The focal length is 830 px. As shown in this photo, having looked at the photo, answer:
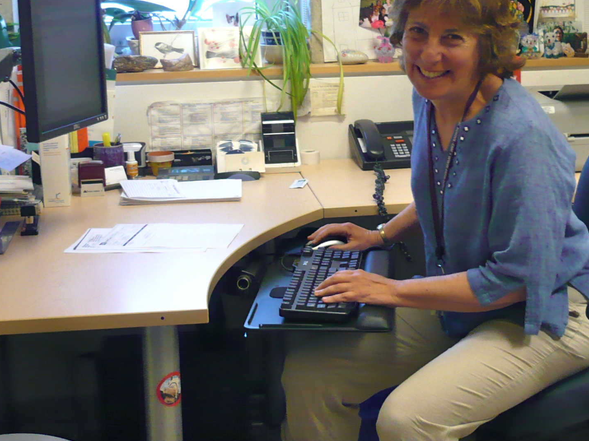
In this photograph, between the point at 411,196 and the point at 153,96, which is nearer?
the point at 411,196

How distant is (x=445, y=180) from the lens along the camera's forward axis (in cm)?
162

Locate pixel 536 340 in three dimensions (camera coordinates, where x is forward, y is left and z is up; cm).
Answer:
(152, -45, -22)

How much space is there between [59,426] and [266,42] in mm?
1329

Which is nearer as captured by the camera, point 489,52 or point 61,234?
point 489,52

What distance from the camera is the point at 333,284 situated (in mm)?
1580

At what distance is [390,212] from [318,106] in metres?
0.77

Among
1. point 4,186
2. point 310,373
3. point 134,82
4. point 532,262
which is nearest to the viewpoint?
point 532,262

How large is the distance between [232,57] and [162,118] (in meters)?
0.31

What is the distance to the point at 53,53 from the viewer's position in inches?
77.1

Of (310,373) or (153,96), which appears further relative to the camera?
(153,96)

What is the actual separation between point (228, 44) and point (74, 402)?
1.22 metres

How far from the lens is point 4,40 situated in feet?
8.48

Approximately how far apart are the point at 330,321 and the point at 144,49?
1519mm

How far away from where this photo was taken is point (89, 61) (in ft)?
7.19

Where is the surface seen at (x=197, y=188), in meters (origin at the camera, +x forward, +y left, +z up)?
(2.31, 0.27, 0.09)

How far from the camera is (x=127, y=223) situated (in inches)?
79.4

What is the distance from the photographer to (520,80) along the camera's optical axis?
2821 mm

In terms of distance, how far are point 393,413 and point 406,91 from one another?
1.55m

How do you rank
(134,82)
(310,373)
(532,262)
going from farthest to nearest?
(134,82)
(310,373)
(532,262)

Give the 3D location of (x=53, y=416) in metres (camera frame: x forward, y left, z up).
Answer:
(2.31, 0.64, -0.52)

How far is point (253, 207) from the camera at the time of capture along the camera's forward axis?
2137 millimetres

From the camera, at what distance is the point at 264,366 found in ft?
7.64
